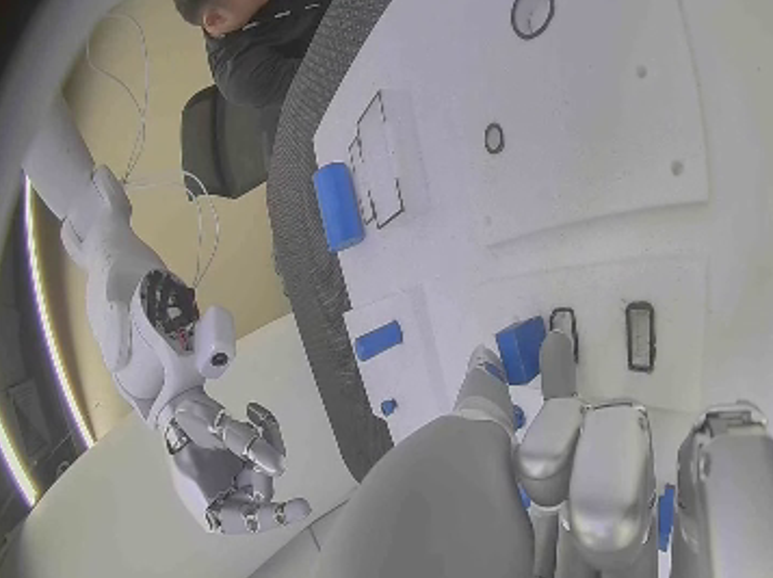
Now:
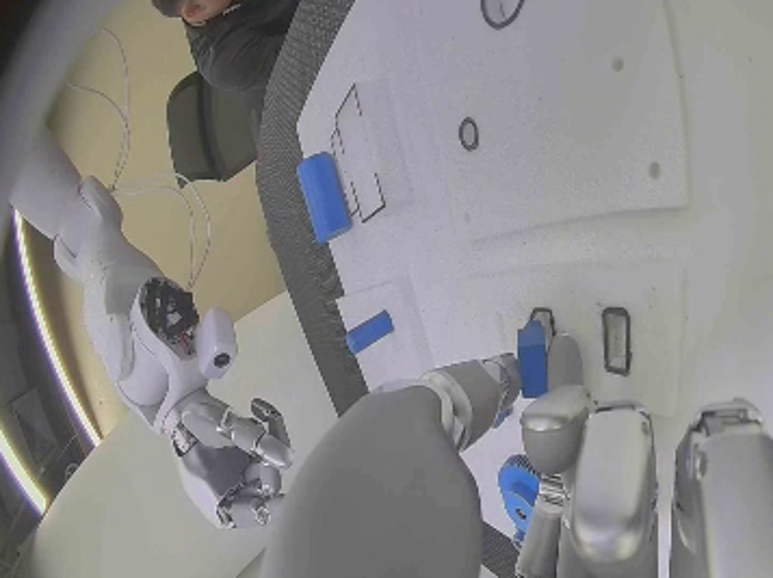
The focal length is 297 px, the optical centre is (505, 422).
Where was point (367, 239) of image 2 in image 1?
[380, 248]
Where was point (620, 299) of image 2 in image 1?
[644, 294]
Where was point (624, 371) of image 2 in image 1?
[648, 368]
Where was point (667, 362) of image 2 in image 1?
[690, 356]
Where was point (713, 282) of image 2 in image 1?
[733, 274]
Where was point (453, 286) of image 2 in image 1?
[469, 293]
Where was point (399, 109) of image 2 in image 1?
[422, 117]
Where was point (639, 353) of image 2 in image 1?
[663, 349]
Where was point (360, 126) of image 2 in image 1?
[382, 133]
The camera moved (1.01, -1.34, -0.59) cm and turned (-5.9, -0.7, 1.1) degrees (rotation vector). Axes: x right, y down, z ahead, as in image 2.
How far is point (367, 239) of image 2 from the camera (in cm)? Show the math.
Match in image 1: (380, 248)
Lens distortion: too large to triangulate
Estimated depth: about 20.5 cm
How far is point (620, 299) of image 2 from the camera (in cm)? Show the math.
Match in image 1: (644, 294)
Lens distortion: too large to triangulate
Estimated depth: about 10.4 cm
